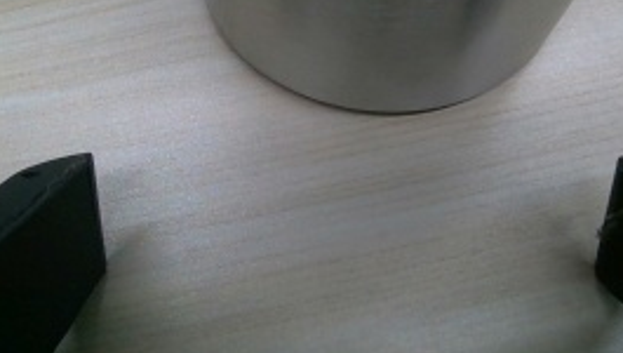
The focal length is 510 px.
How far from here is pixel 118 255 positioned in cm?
10.0

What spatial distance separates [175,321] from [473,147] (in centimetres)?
7.0

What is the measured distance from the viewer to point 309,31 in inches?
3.61

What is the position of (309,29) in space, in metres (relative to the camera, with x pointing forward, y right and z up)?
(0.091, 0.000, 0.027)

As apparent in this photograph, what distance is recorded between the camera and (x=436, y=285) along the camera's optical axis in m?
0.098

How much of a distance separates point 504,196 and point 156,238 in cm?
7.0

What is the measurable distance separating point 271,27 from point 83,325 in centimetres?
6.6

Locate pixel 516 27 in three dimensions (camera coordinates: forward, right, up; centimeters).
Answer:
(9.3, 3.7, 2.7)

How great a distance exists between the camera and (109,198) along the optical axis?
0.105m

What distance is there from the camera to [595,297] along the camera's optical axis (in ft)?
0.312

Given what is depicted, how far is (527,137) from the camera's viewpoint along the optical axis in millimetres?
110

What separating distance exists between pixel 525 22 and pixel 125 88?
8.5 centimetres

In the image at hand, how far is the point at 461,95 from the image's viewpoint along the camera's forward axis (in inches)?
4.32

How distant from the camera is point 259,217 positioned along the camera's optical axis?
103mm

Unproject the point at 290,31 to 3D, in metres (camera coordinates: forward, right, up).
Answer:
(0.094, -0.004, 0.027)

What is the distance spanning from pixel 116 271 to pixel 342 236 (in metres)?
0.044

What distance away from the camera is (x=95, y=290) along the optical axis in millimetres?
97
